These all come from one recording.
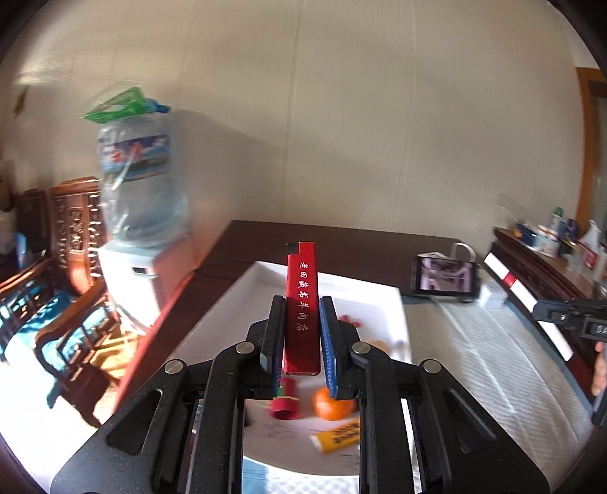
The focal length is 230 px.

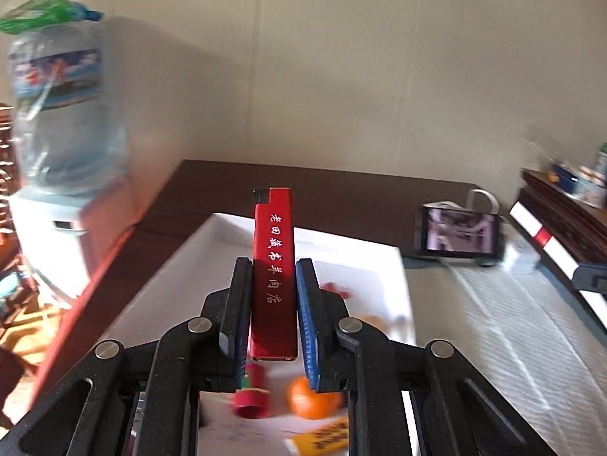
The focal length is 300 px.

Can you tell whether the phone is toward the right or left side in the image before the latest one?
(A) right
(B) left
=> (A)
